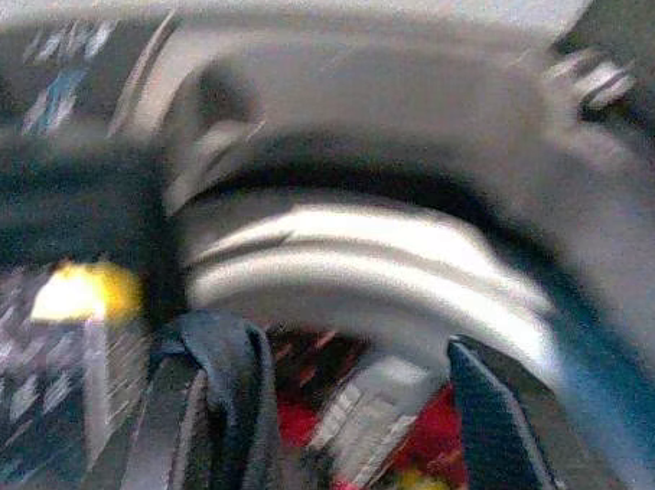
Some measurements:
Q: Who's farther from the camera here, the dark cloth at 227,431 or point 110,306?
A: Of the dark cloth at 227,431 and point 110,306, the one farther from the camera is point 110,306.
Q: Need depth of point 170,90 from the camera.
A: The depth of point 170,90 is 11.1 inches.
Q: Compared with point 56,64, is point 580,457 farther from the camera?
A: No.
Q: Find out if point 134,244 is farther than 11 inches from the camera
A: No.
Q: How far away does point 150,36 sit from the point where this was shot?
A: In this image, the depth of point 150,36 is roughly 12.0 inches.
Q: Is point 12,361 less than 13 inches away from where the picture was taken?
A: Yes.
